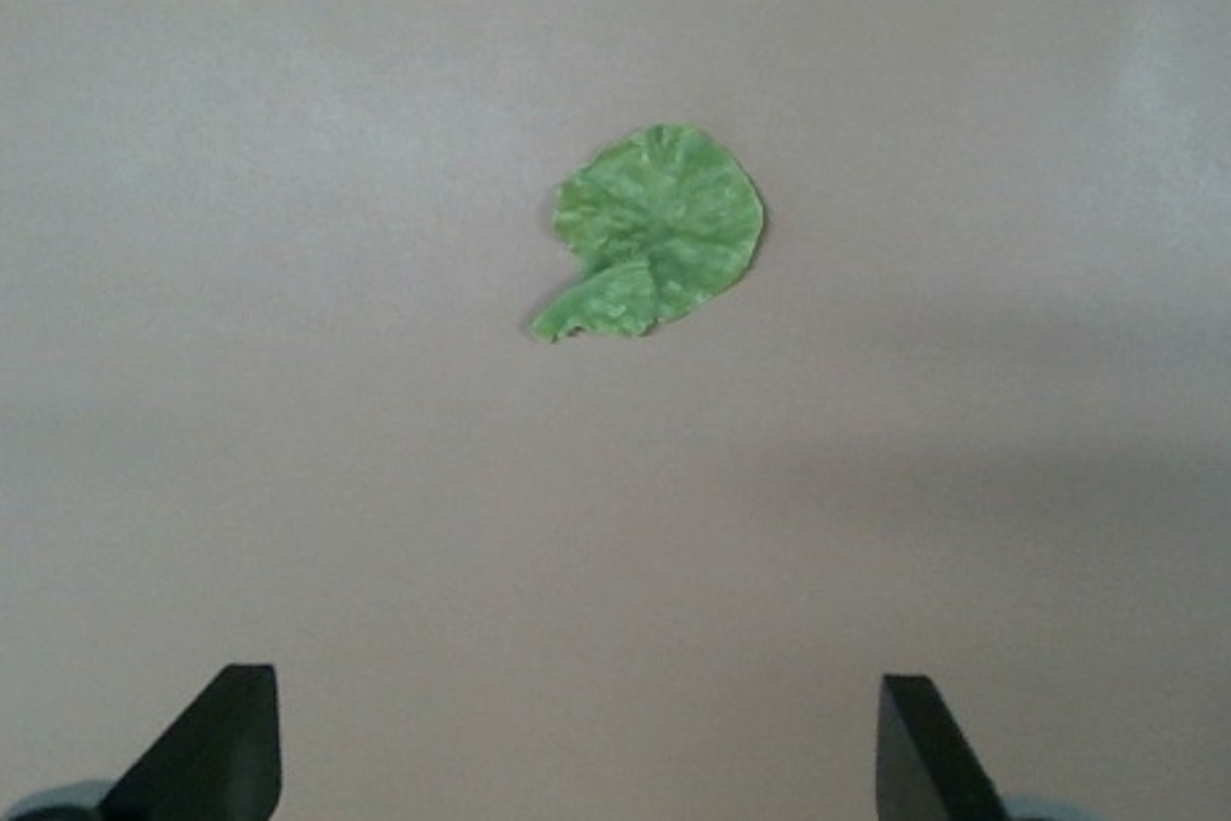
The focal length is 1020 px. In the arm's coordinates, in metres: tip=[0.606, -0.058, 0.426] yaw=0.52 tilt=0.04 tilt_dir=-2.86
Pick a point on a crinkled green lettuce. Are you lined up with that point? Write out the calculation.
Crinkled green lettuce: pixel (664, 219)
Going straight down, the gripper lands at: (661, 386)
Gap right in the image ≈ 0.005 m
Gap up in the image ≈ 0.096 m
Image right, in the arm's axes = (cos(yaw), sin(yaw)) = (cos(0.52), sin(0.52)) = (0.868, 0.497)
Image up, in the arm's axes = (-sin(yaw), cos(yaw)) = (-0.497, 0.868)
Move = gap right × image right + gap up × image up = 0.005 × (0.868, 0.497) + 0.096 × (-0.497, 0.868) = (-0.043, 0.086) m
Target = tip + move = (0.606, -0.058) + (-0.043, 0.086) = (0.563, 0.028) m
Distance to move = √((-0.043)² + 0.086²) = 0.096 m
Lined up (within 0.02 m)? 0.096 ≥ 0.02, so no
